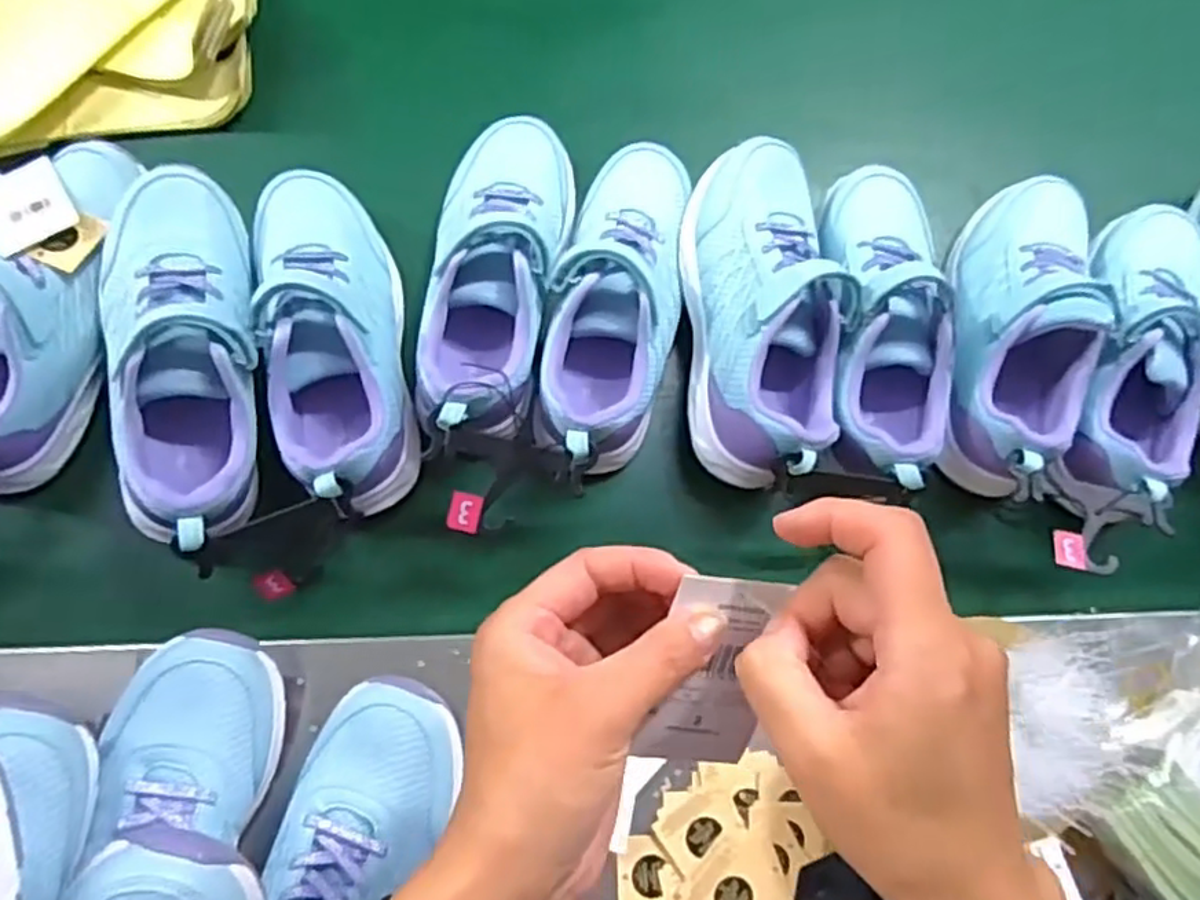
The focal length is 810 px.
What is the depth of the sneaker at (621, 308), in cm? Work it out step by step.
Edges: (634, 143), (592, 475)
Physical size across the view ≈ 22.3 cm
Size in the image = √((634 − 592)² + (475 − 143)²) = 335 px
Distance = focal length × physical size ÷ size in the image = 810 × 22.3 ÷ 335 = 53.9 cm
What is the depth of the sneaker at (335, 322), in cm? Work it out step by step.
Edges: (314, 171), (355, 513)
Physical size across the view ≈ 22.3 cm
Size in the image = √((355 − 314)² + (513 − 171)²) = 344 px
Distance = focal length × physical size ÷ size in the image = 810 × 22.3 ÷ 344 = 52.5 cm
